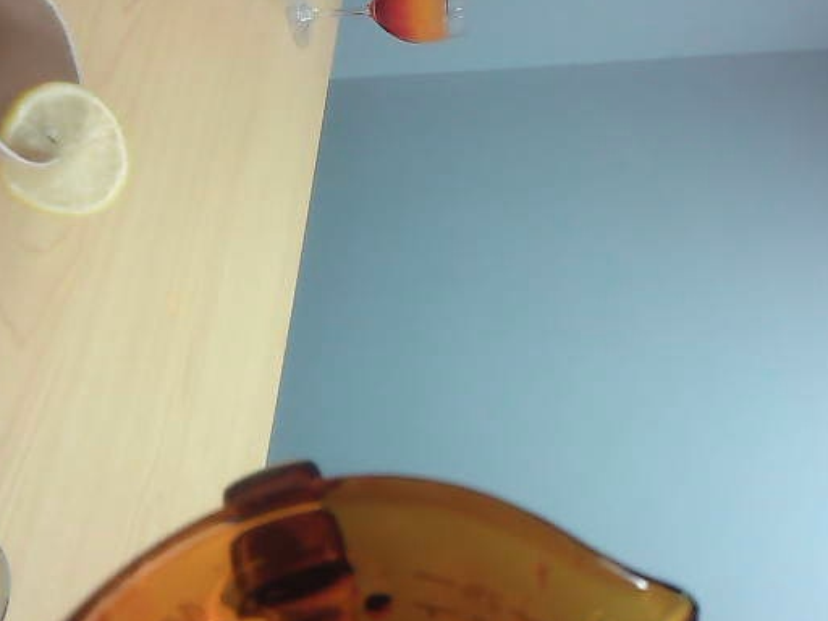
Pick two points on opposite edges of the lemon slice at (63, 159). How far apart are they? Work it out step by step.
True size ≈ 5.4 cm
Edge pixels: (63, 83), (63, 212)
Size in pixels = 212 − 83 = 129 px
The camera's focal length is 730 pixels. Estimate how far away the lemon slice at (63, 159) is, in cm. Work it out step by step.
Depth = focal length × true size ÷ size in pixels = 730 × 5.4 ÷ 129 = 30.6 cm
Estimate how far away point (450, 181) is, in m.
2.191
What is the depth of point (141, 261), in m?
0.540
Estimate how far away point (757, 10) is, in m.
2.186
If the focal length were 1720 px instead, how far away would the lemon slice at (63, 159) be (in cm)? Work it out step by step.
Depth = focal length × true size ÷ size in pixels = 1720 × 5.4 ÷ 129 = 72.0 cm
